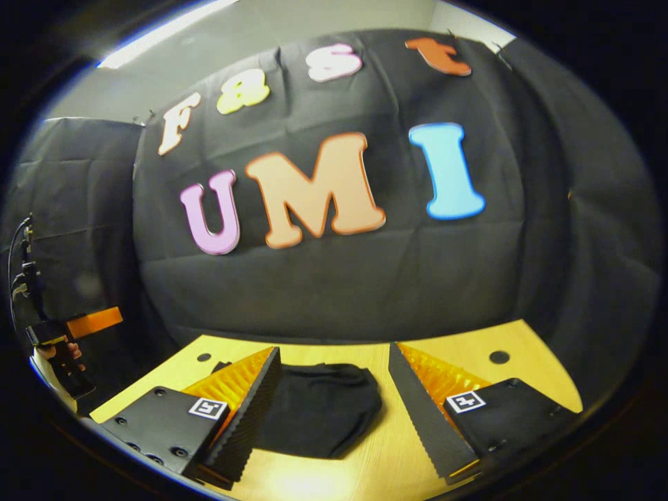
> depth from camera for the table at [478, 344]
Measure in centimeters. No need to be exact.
44 cm.
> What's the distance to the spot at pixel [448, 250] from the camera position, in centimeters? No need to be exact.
55 cm.
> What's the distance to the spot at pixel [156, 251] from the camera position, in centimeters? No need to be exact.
78 cm.
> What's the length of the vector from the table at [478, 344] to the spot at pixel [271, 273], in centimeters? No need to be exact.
63 cm.
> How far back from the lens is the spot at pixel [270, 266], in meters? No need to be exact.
0.68 m.
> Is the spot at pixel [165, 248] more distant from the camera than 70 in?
No.
